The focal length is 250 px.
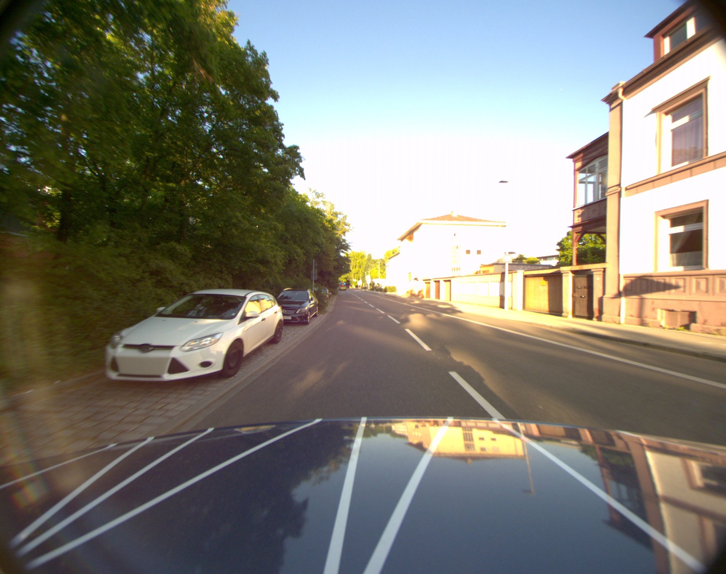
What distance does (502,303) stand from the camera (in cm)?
1782

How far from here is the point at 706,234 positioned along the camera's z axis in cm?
789

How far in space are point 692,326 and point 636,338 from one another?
6.98ft

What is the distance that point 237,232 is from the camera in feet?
27.5

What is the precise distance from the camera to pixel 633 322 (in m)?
9.77

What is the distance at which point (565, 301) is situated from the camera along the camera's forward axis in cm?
1280

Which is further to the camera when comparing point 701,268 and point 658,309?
point 658,309

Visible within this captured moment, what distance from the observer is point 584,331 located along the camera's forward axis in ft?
30.4

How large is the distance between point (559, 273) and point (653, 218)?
466cm

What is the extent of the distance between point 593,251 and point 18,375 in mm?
47483

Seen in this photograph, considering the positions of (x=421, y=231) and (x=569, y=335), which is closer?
(x=569, y=335)

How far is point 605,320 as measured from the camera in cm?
1077

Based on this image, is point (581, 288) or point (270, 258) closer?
point (270, 258)

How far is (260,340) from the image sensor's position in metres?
5.81

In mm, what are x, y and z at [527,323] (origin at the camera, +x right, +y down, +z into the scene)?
(7461, 1527, 11668)

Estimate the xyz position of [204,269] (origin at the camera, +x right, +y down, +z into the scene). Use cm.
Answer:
(-700, -90, 1120)

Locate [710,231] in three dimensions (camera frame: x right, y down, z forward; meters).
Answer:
(10.59, -1.79, 7.81)

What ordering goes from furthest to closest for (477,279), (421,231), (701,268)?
(421,231), (477,279), (701,268)

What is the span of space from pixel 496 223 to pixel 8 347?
4106 centimetres

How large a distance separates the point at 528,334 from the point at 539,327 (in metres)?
1.98

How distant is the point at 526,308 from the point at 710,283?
841cm

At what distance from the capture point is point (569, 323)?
11470 millimetres

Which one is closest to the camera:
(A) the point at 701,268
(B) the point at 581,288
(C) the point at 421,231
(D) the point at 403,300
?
(A) the point at 701,268
